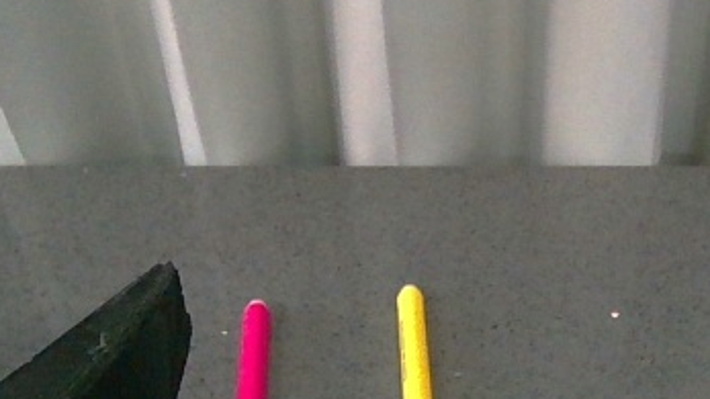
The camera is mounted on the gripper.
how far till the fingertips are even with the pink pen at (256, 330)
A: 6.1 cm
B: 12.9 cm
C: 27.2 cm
C
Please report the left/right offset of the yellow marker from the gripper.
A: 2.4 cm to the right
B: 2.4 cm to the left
B
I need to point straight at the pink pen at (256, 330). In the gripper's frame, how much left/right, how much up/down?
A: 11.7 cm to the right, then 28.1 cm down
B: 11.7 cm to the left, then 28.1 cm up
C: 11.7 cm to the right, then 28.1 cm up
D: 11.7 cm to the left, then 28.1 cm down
D
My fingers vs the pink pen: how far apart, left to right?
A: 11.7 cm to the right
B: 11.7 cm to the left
B
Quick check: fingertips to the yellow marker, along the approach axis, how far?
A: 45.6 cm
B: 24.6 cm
B
